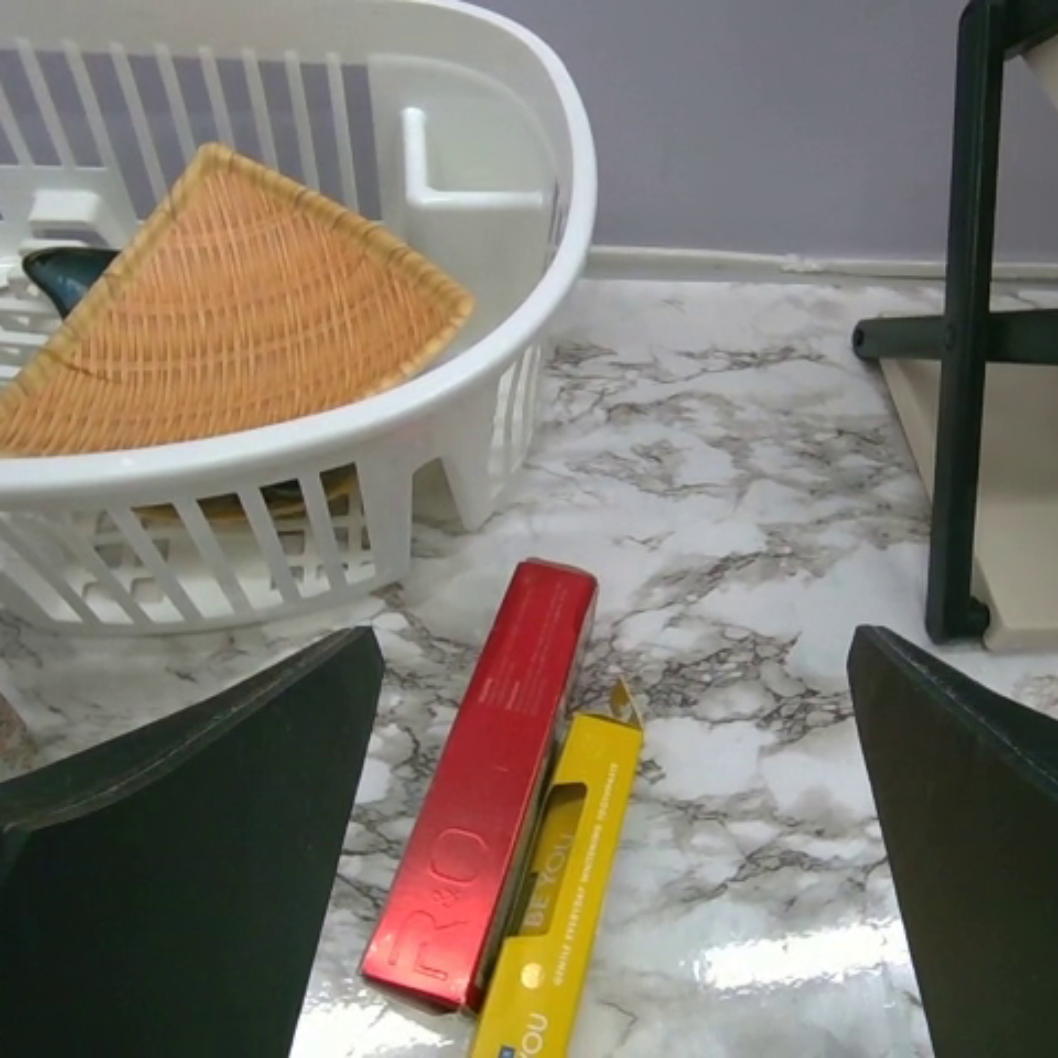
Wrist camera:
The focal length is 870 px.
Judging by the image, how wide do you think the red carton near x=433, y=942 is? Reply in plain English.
My estimate is 4.4 centimetres.
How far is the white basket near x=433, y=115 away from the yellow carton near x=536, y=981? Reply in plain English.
Roughly 45.8 centimetres in a straight line.
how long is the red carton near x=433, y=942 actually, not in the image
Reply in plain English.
Best guess, 18.5 centimetres.
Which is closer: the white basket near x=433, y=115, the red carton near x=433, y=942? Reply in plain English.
The red carton is the nearer one.
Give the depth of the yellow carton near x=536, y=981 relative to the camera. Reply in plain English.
The camera is 31.8 centimetres from the yellow carton near x=536, y=981.
